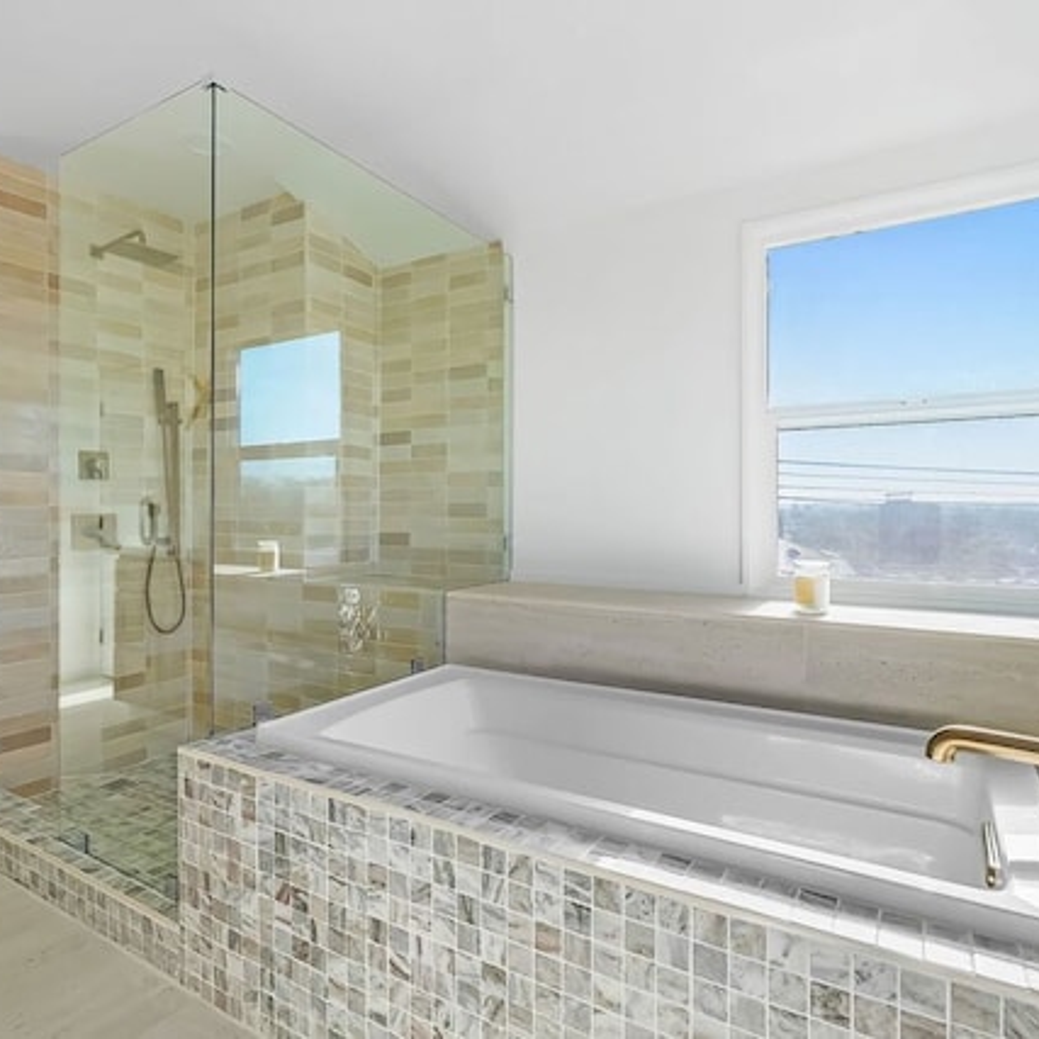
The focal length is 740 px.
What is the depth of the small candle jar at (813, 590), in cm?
215.4
